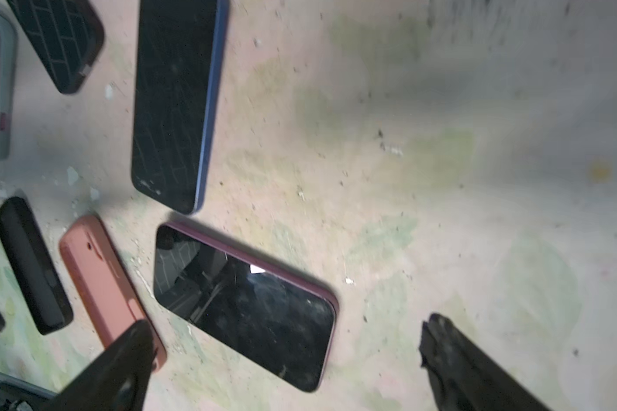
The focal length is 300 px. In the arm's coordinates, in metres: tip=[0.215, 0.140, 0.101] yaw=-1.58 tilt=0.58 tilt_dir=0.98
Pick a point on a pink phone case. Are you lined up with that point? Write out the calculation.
Pink phone case: at (101, 279)
Where the gripper would land: (355, 232)
Gap right in the picture: about -0.246 m
Gap up in the picture: about -0.087 m
Picture right, in the arm's axes = (cos(yaw), sin(yaw)) = (cos(-1.58), sin(-1.58)) = (-0.009, -1.000)
Picture up, in the arm's axes = (-sin(yaw), cos(yaw)) = (1.000, -0.009)
Move = gap right * picture right + gap up * picture up = -0.246 * (-0.009, -1.000) + (-0.087) * (1.000, -0.009) = (-0.085, 0.247) m
New position = tip + move = (0.215, 0.140) + (-0.085, 0.247) = (0.130, 0.387) m
Distance to move = sqrt((-0.085)^2 + 0.247^2) = 0.261 m
Lined up (within 0.02 m)? 0.261 >= 0.02, so no
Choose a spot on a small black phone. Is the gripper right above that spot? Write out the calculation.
Small black phone: at (16, 227)
Where the gripper would land: (355, 232)
Gap right in the picture: about -0.377 m
Gap up in the picture: about -0.054 m
Picture right, in the arm's axes = (cos(yaw), sin(yaw)) = (cos(-1.58), sin(-1.58)) = (-0.009, -1.000)
Picture up, in the arm's axes = (-sin(yaw), cos(yaw)) = (1.000, -0.009)
Move = gap right * picture right + gap up * picture up = -0.377 * (-0.009, -1.000) + (-0.054) * (1.000, -0.009) = (-0.051, 0.377) m
New position = tip + move = (0.215, 0.140) + (-0.051, 0.377) = (0.164, 0.517) m
Distance to move = sqrt((-0.051)^2 + 0.377^2) = 0.380 m
Lined up (within 0.02 m)? 0.380 >= 0.02, so no
